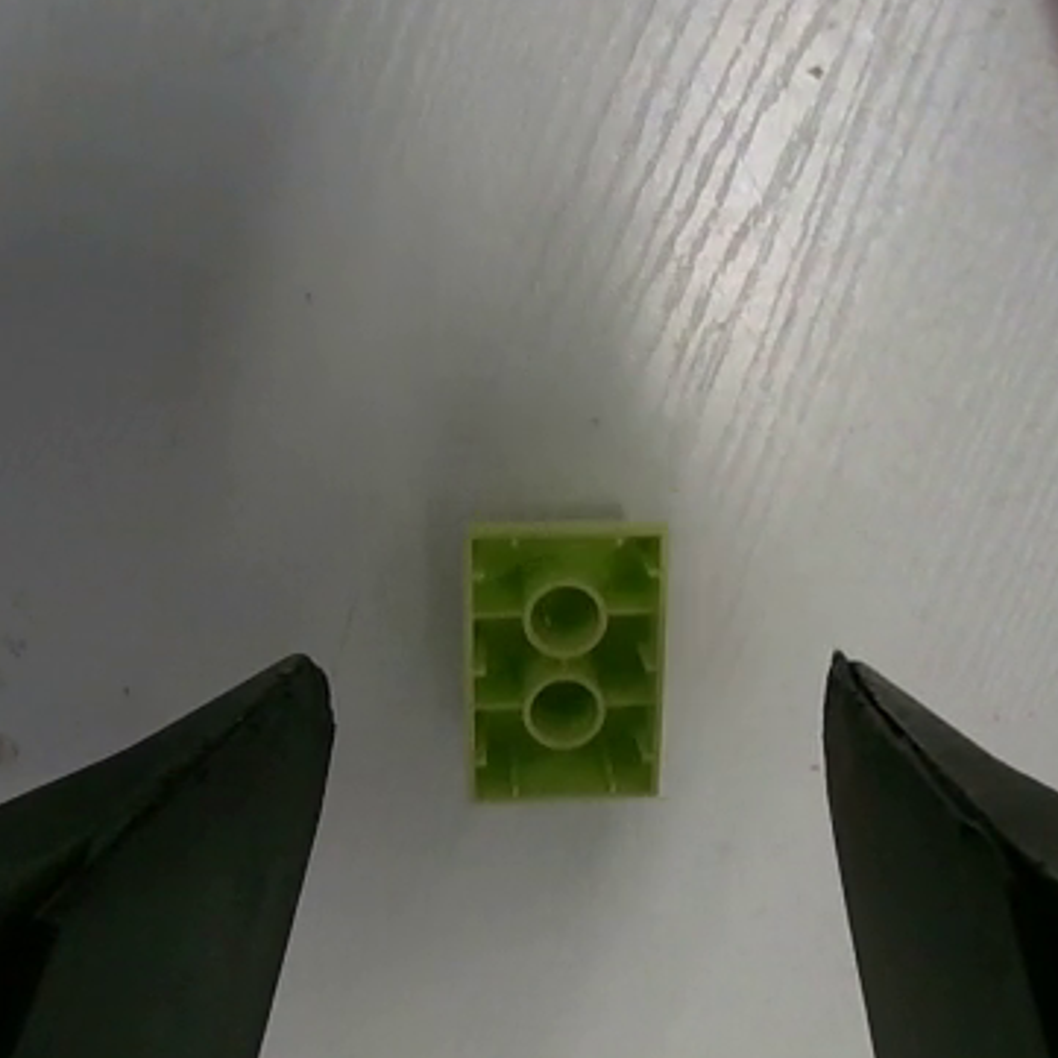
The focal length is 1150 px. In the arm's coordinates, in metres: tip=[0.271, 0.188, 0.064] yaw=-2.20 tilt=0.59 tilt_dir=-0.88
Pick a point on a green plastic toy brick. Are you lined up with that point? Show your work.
Green plastic toy brick: pixel (567, 605)
Where the gripper would land: (550, 604)
Offset right in the image ≈ 0.003 m
Offset up in the image ≈ -0.003 m
Image right, in the arm's axes = (cos(yaw), sin(yaw)) = (cos(-2.20), sin(-2.20)) = (-0.589, -0.808)
Image up, in the arm's axes = (-sin(yaw), cos(yaw)) = (0.808, -0.589)
Move = offset right · image right + offset up · image up = 0.003 · (-0.589, -0.808) + (-0.003) · (0.808, -0.589) = (-0.004, -0.001) m
Goal = tip + move = (0.271, 0.188) + (-0.004, -0.001) = (0.267, 0.187) m
Distance to move = √((-0.004)² + (-0.001)²) = 0.004 m
Lined up (within 0.02 m)? 0.004 < 0.02, so yes
